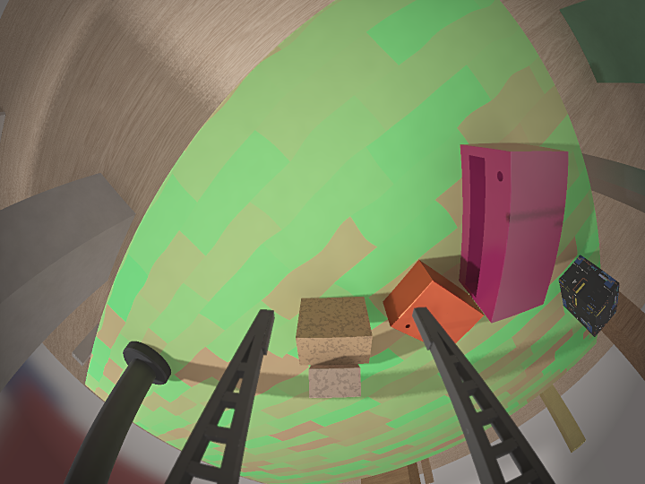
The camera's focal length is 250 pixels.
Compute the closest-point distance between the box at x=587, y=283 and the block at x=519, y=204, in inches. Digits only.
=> 5.0
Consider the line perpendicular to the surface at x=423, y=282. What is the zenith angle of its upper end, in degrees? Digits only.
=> 89
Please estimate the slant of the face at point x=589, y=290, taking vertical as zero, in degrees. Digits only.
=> 0
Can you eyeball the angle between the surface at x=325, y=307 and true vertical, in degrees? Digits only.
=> 0
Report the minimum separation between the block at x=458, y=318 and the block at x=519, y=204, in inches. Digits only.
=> 0.2
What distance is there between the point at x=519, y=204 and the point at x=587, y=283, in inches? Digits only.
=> 9.6
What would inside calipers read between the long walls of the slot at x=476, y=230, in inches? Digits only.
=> 1.0
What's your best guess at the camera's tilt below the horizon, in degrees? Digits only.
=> 67
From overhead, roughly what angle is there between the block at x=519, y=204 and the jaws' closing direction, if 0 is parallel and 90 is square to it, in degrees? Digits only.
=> 79
